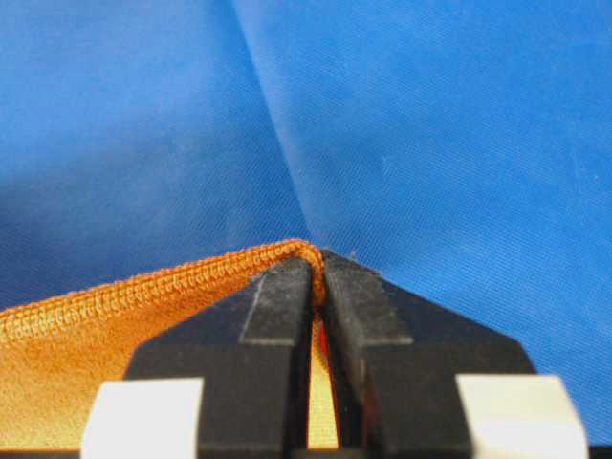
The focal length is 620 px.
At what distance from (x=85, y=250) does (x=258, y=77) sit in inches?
3.92

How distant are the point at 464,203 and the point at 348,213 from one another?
5.1 centimetres

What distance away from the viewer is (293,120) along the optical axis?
0.851ft

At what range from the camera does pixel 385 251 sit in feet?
0.839

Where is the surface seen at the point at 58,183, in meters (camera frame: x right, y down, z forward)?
(-0.094, -0.021, 0.241)

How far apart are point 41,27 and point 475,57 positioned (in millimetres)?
187

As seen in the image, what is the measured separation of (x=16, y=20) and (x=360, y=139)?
0.148 meters

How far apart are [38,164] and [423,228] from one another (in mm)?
156

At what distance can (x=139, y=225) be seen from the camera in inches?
9.55

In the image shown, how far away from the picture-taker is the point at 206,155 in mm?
252

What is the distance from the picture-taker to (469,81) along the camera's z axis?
0.914 feet

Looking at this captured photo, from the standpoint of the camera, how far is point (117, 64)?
0.253 metres

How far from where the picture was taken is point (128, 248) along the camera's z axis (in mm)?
240

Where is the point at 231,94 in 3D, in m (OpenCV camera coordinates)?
(-0.029, -0.060, 0.257)

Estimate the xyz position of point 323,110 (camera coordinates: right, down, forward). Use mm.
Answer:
(9, -54, 262)

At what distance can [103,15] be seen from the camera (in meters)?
0.256

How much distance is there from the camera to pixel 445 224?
262 millimetres

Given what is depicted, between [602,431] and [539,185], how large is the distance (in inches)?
4.21
